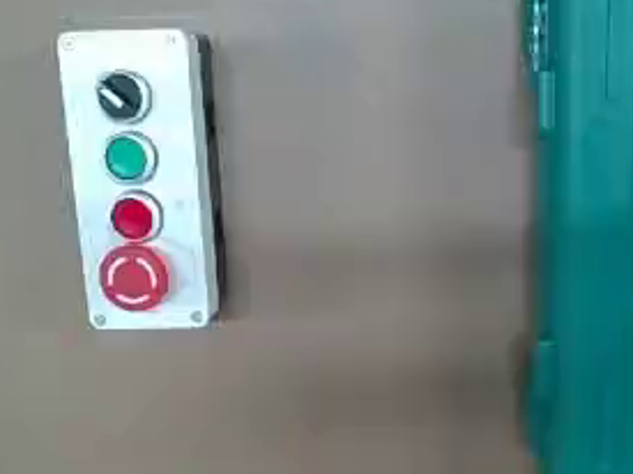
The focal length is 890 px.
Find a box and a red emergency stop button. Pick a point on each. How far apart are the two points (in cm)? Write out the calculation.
Box: at (134, 178), depth ≈ 49.4 cm
Red emergency stop button: at (134, 279), depth ≈ 50.5 cm
Difference in the image plane ≈ 5.6 cm
Depth difference = 50.5 − 49.4 = 1.1 cm
Distance = √(difference in the image plane² + depth difference²) = √(5.6² + 1.1²) = 5.7 cm
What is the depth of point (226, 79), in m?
0.552
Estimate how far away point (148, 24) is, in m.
0.542
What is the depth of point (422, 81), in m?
0.552
